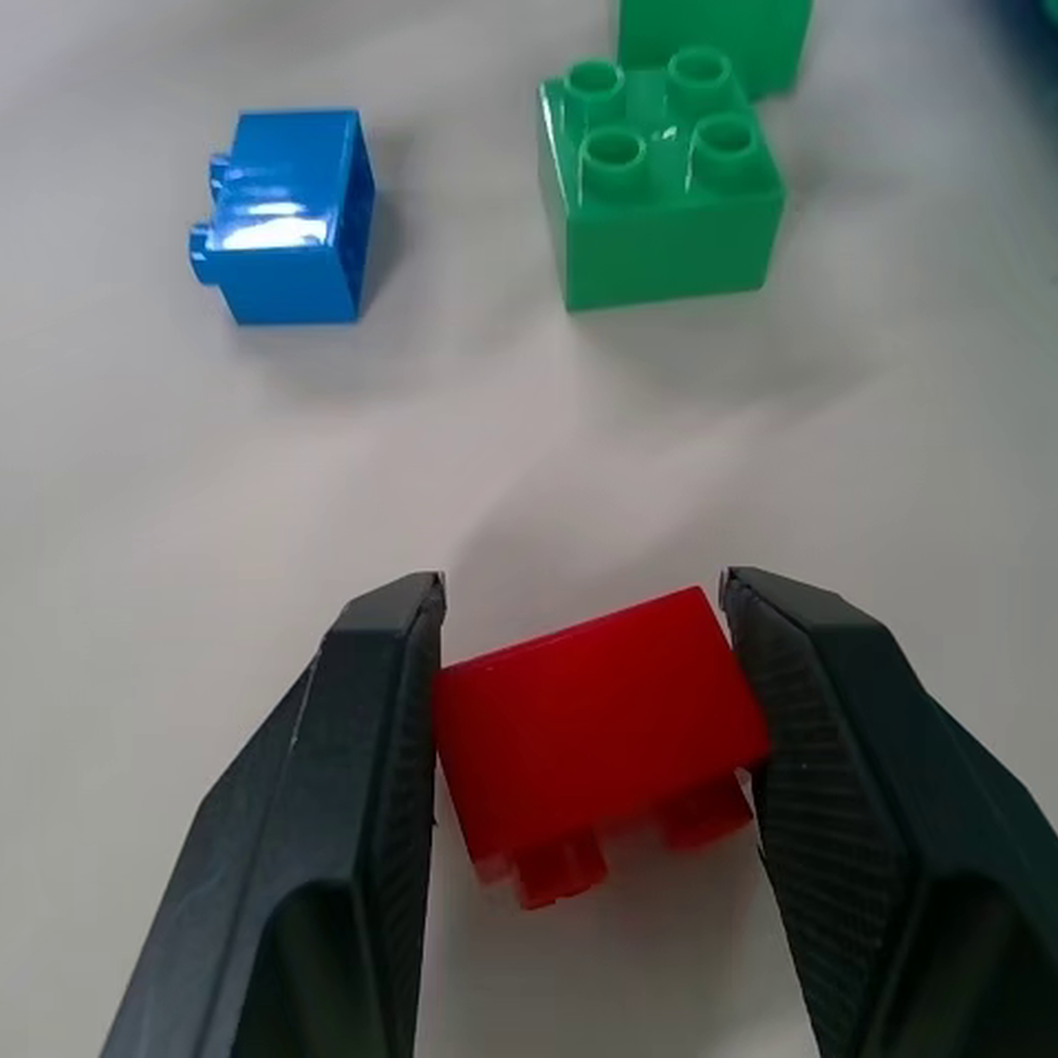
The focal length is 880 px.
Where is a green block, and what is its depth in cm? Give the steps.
Pixel: (660, 181)
Opposite edges: (649, 71), (676, 296)
Size in the image = √((676 − 649)² + (296 − 71)²) = 227 px
Actual size ≈ 3.4 cm
Depth = focal length × actual size / size in the image = 880 × 3.4 / 227 = 13.2 cm
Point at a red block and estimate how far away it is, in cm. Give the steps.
Pixel: (622, 717)
Opposite edges: (454, 800), (753, 700)
Size in the image = √((753 − 454)² + (800 − 700)²) = 315 px
Actual size ≈ 3.1 cm
Depth = focal length × actual size / size in the image = 880 × 3.1 / 315 = 8.7 cm
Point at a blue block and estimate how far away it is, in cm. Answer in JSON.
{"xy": [283, 247], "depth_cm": 12.3}
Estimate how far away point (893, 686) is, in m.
0.069
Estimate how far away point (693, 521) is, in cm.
11.9
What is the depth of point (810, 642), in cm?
7.4
